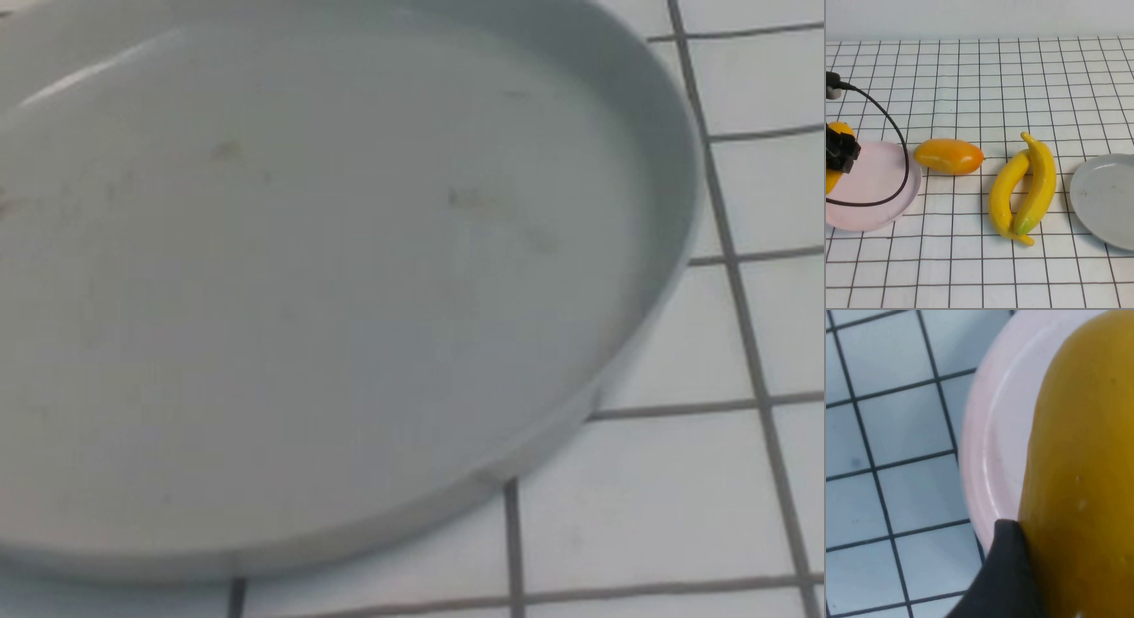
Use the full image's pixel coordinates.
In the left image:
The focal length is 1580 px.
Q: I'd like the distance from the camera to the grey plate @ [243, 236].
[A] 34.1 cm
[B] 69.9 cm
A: A
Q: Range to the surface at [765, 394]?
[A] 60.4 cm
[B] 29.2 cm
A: B
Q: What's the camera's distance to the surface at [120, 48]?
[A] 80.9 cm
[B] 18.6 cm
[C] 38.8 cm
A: C
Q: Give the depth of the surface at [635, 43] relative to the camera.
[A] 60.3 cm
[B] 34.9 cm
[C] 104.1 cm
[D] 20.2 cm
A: B
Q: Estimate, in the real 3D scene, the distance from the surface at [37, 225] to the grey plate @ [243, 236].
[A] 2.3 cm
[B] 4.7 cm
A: B
